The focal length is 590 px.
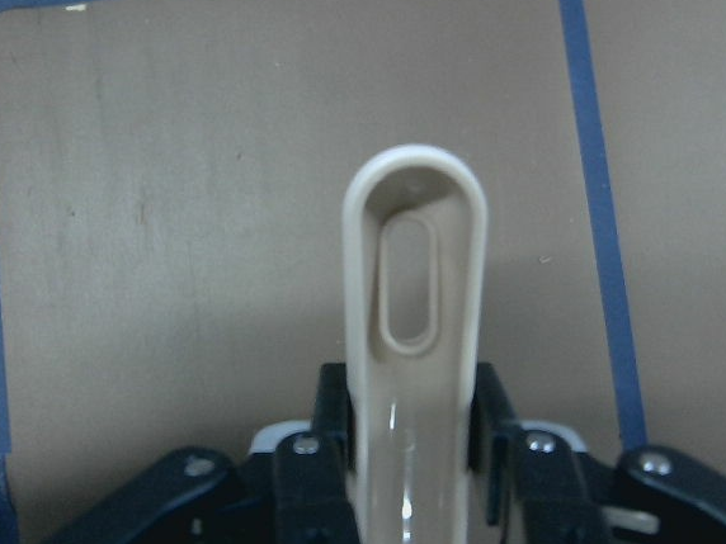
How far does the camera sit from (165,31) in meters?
0.228

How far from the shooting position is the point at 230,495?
10.2 centimetres

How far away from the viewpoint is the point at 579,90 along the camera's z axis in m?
0.227

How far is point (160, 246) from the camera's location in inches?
8.74

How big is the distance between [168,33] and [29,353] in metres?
0.133

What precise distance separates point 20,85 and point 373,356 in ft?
0.588

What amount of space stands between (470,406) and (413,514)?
4.2 cm

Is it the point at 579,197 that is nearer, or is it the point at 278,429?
the point at 278,429

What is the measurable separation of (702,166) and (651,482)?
0.548ft

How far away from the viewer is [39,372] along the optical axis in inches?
8.60

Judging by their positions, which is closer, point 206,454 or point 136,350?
point 206,454

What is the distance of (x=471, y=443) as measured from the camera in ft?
0.468

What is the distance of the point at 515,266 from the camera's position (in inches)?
8.73

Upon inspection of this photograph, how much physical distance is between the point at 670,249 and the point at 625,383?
5.4cm

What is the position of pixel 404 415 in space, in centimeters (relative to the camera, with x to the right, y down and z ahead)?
(1.1, 4.0, 16.3)

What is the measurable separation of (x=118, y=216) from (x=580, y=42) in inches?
7.53

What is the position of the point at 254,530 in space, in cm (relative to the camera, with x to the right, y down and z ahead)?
(-2.0, 4.7, 10.6)

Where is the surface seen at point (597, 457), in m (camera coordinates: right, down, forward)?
(0.086, 0.068, 0.217)

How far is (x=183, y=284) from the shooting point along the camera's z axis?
0.221 m

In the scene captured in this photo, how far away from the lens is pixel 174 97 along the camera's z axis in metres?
0.226
